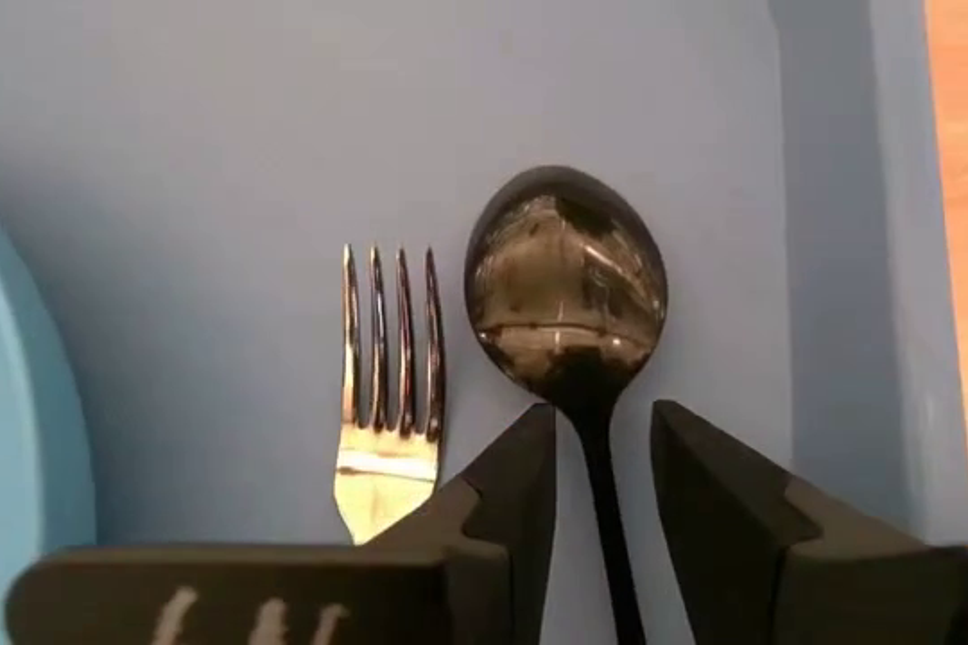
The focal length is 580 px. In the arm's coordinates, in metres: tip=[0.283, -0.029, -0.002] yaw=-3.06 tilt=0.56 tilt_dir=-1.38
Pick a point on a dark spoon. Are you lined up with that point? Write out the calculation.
Dark spoon: at (563, 285)
Spot straight below the gripper: (600, 423)
Gap right in the picture: about -0.007 m
Gap up in the picture: about 0.026 m
Picture right, in the arm's axes = (cos(yaw), sin(yaw)) = (cos(-3.06), sin(-3.06)) = (-0.997, -0.082)
Picture up, in the arm's axes = (-sin(yaw), cos(yaw)) = (0.082, -0.997)
Move = gap right * picture right + gap up * picture up = -0.007 * (-0.997, -0.082) + 0.026 * (0.082, -0.997) = (0.009, -0.025) m
Target = tip + move = (0.283, -0.029) + (0.009, -0.025) = (0.292, -0.054) m
Length of the move = sqrt(0.009^2 + (-0.025)^2) = 0.027 m
Lined up (within 0.02 m)? 0.027 >= 0.02, so no
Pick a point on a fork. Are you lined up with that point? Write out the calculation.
Fork: at (388, 479)
Spot straight below the gripper: (600, 423)
Gap right in the picture: about -0.042 m
Gap up in the picture: about -0.011 m
Picture right, in the arm's axes = (cos(yaw), sin(yaw)) = (cos(-3.06), sin(-3.06)) = (-0.997, -0.082)
Picture up, in the arm's axes = (-sin(yaw), cos(yaw)) = (0.082, -0.997)
Move = gap right * picture right + gap up * picture up = -0.042 * (-0.997, -0.082) + (-0.011) * (0.082, -0.997) = (0.041, 0.014) m
Target = tip + move = (0.283, -0.029) + (0.041, 0.014) = (0.324, -0.015) m
Length of the move = sqrt(0.041^2 + 0.014^2) = 0.043 m
Lined up (within 0.02 m)? 0.043 >= 0.02, so no
